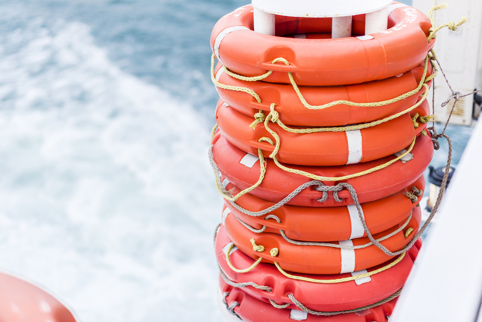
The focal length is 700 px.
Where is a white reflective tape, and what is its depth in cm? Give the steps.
Pixel: (223, 36)
Edge pixels: (214, 53), (237, 25)
Span in the image = sqrt((237 - 214)**2 + (53 - 25)**2) = 36 px
Physical span ~ 12.5 cm
Distance = focal length * physical span / span in the image = 700 * 12.5 / 36 = 243.1 cm
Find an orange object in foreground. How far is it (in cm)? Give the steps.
Pixel: (320, 52)
Edge pixels: (212, 48), (430, 47)
Span in the image = sqrt((430 - 212)**2 + (48 - 47)**2) = 218 px
Physical span ~ 69.6 cm
Distance = focal length * physical span / span in the image = 700 * 69.6 / 218 = 223.5 cm
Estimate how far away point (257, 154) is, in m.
2.415
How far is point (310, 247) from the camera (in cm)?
242.9
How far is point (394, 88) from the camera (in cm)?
227.6
